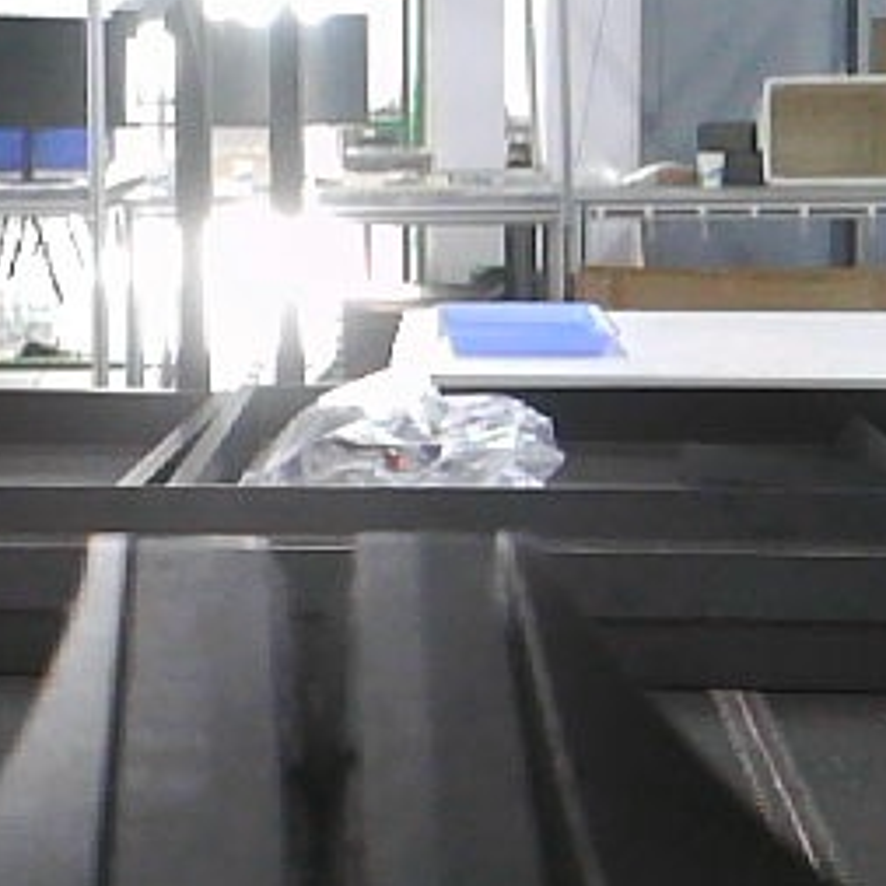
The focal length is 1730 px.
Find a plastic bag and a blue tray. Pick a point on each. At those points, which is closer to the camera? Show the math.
Plastic bag: pixel (383, 428), depth ≈ 170.5 cm
Blue tray: pixel (530, 337), depth ≈ 235.5 cm
Compare the depths: 170.5 < 235.5
Closer to the camera: plastic bag
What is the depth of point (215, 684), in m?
0.092
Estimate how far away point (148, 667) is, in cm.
9.4
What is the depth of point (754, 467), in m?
1.858
